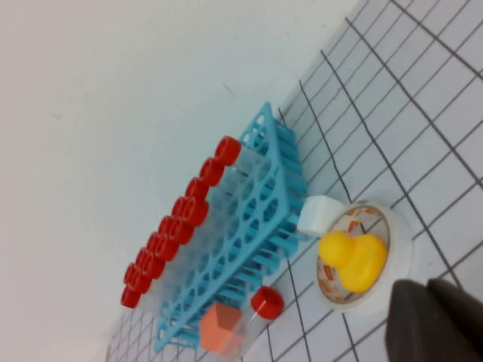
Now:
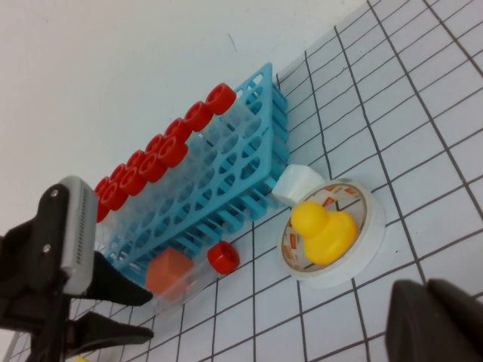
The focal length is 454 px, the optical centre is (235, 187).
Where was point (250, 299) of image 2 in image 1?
[302, 339]
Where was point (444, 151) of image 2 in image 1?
[451, 151]
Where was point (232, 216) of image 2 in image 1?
[266, 258]
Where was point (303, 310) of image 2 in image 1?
[354, 342]
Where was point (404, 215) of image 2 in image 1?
[427, 224]
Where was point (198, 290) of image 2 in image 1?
[252, 339]
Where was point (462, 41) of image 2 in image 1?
[442, 38]
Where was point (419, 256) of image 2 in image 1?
[451, 263]
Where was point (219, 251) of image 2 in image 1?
[261, 297]
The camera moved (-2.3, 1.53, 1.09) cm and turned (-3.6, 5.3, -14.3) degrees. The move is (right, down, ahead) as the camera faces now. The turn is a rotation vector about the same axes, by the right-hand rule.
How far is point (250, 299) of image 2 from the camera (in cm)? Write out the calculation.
In image 1: (302, 339)
Lens distortion: small
Corrected for the turn = (302, 339) rotated by (3.6, -5.3, 14.3) degrees = (224, 314)
Parallax in x = 224 − 250 = -26 px
Pixels from centre = 224 − 235 = -11 px
Depth = (focal length × move right − pixels from centre × move ahead) ÷ parallax = (454 × (-2.3) − (-11) × 1.09) ÷ (-26) = (-1044.2 − (-11.99)) ÷ (-26) = -1032.21 ÷ (-26) = 39.7 cm
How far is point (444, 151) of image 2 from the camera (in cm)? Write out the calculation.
In image 1: (451, 151)
Lens distortion: small
Corrected for the turn = (451, 151) rotated by (3.6, -5.3, 14.3) degrees = (408, 172)
Parallax in x = 408 − 444 = -36 px
Pixels from centre = 408 − 235 = 173 px
Depth = (focal length × move right − pixels from centre × move ahead) ÷ parallax = (454 × (-2.3) − 173 × 1.09) ÷ (-36) = (-1044.2 − 188.57) ÷ (-36) = -1232.77 ÷ (-36) = 34.2 cm
